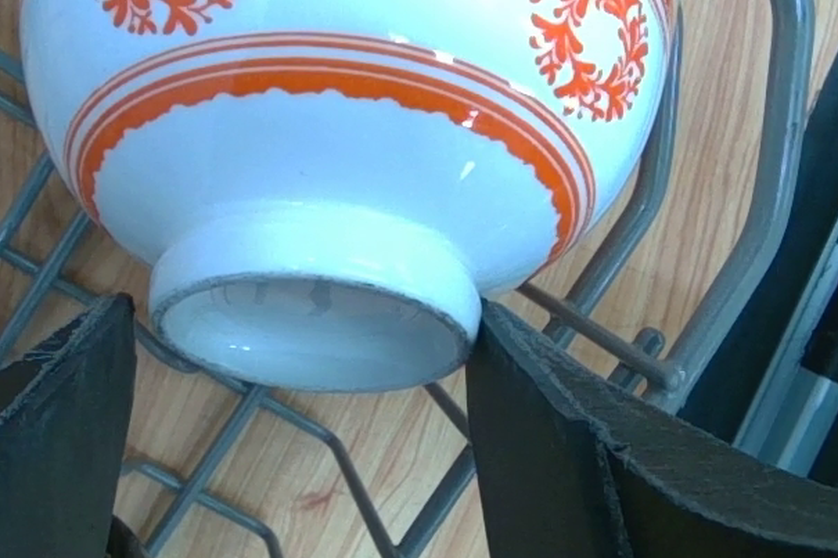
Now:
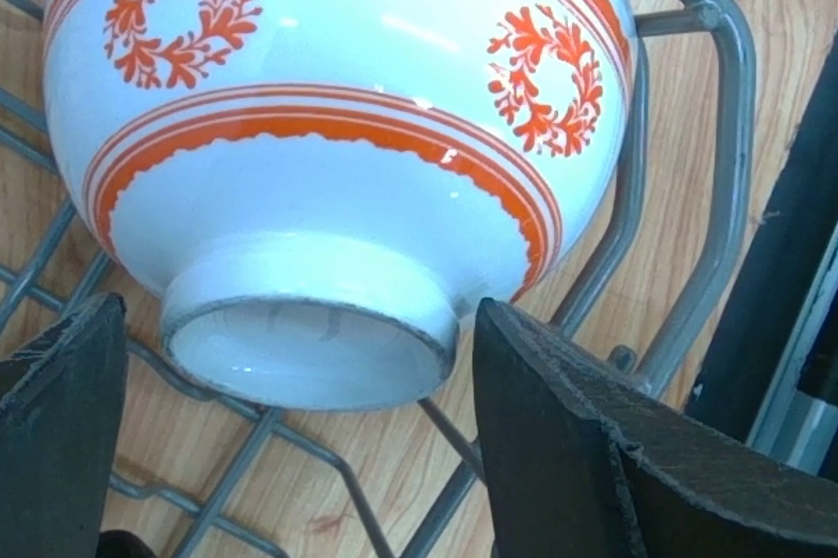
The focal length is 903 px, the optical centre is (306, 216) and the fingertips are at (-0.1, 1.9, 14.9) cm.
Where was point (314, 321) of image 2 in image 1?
[303, 291]
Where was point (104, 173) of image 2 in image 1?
[89, 130]
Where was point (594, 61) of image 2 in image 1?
[641, 15]
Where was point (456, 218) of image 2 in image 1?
[482, 186]
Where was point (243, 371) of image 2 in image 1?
[240, 350]
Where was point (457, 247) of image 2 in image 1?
[483, 219]
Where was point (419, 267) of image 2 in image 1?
[440, 241]
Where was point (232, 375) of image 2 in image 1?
[227, 354]
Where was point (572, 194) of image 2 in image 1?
[608, 162]
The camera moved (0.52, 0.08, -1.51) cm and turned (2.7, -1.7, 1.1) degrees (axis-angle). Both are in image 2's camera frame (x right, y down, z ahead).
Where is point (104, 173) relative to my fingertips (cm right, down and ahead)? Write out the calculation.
Same point in image 1: (89, 130)
Lens distortion: small
With the camera's turn undone = (89, 130) rotated by (-2.7, 1.7, -1.1) degrees = (117, 177)
Disparity in x = 117 - 104 = 13 px
Pixels from centre = 117 - 306 = -189 px
Depth = (focal length * move right - pixels from centre * move ahead) / disparity = (903 * 0.52 - (-189) * (-1.51)) / 13 = (469.56 - 285.39) / 13 = 184.17 / 13 = 14.2 cm
Right of the camera = (x - centre x) * depth / focal length = (104 - 306) * 14.2 / 903 = -3.2 cm
Down from the camera = (y - centre y) * depth / focal length = (173 - 216) * 14.2 / 903 = -0.7 cm
From the fingertips = (right, down, depth) - fingertips = (-3.2, -0.7, 14.2) - (-0.1, 1.9, 14.9) = (-3.1, -2.6, -0.7) cm
Would the fingertips close on that exact spot? no
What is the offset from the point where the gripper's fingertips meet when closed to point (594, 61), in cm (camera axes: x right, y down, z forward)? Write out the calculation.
Same point in image 1: (641, 15)
Lens distortion: small
With the camera's turn undone = (641, 15) rotated by (-2.7, 1.7, -1.1) degrees = (665, 51)
Disparity in x = 665 - 594 = 71 px
Pixels from centre = 665 - 306 = 359 px
Depth = (focal length * move right - pixels from centre * move ahead) / disparity = (903 * 0.52 - 359 * (-1.51)) / 71 = (469.56 - (-542.09)) / 71 = 1011.65 / 71 = 14.2 cm
Right of the camera = (x - centre x) * depth / focal length = (594 - 306) * 14.2 / 903 = 4.5 cm
Down from the camera = (y - centre y) * depth / focal length = (61 - 216) * 14.2 / 903 = -2.4 cm
From the fingertips = (right, down, depth) - fingertips = (4.5, -2.4, 14.2) - (-0.1, 1.9, 14.9) = (4.6, -4.3, -0.7) cm
Would the fingertips close on that exact spot? no
